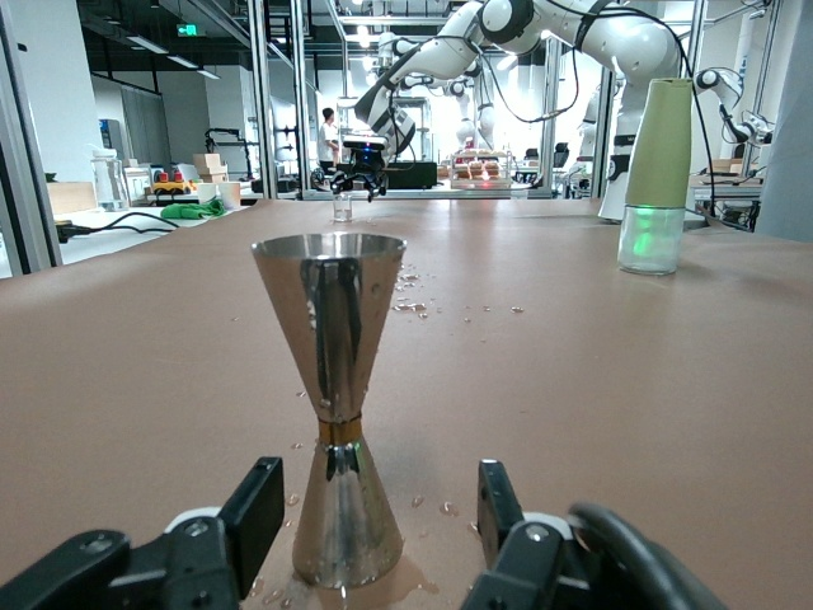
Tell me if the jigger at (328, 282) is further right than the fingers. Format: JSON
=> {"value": false}
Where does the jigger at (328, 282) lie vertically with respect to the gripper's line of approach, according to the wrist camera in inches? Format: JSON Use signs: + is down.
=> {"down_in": -2.8}
